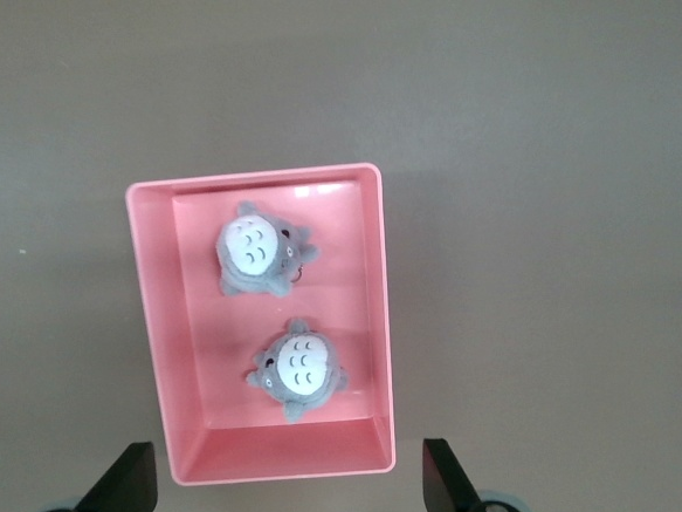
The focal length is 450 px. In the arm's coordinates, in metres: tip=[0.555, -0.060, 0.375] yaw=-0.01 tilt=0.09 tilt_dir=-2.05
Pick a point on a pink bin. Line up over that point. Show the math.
Pink bin: at (229, 434)
Where the gripper would land: (319, 271)
Gap right in the picture ≈ -0.115 m
Gap up in the picture ≈ -0.205 m
Picture right, in the arm's axes = (cos(yaw), sin(yaw)) = (cos(-0.01), sin(-0.01)) = (1.000, -0.010)
Picture up, in the arm's axes = (-sin(yaw), cos(yaw)) = (0.010, 1.000)
Move = gap right · picture right + gap up · picture up = -0.115 · (1.000, -0.010) + (-0.205) · (0.010, 1.000) = (-0.117, -0.204) m
Goal = tip + move = (0.555, -0.060) + (-0.117, -0.204) = (0.438, -0.264) m
Length of the move = √((-0.117)² + (-0.204)²) = 0.235 m
Lined up before moving (within 0.02 m)? 0.235 ≥ 0.02, so no
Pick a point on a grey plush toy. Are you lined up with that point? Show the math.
Grey plush toy: at (300, 371)
Where the gripper would land: (319, 271)
Gap right in the picture ≈ -0.021 m
Gap up in the picture ≈ -0.099 m
Picture right, in the arm's axes = (cos(yaw), sin(yaw)) = (cos(-0.01), sin(-0.01)) = (1.000, -0.010)
Picture up, in the arm's axes = (-sin(yaw), cos(yaw)) = (0.010, 1.000)
Move = gap right · picture right + gap up · picture up = -0.021 · (1.000, -0.010) + (-0.099) · (0.010, 1.000) = (-0.022, -0.099) m
Goal = tip + move = (0.555, -0.060) + (-0.022, -0.099) = (0.533, -0.159) m
Length of the move = √((-0.022)² + (-0.099)²) = 0.101 m
Lined up (within 0.02 m)? 0.101 ≥ 0.02, so no
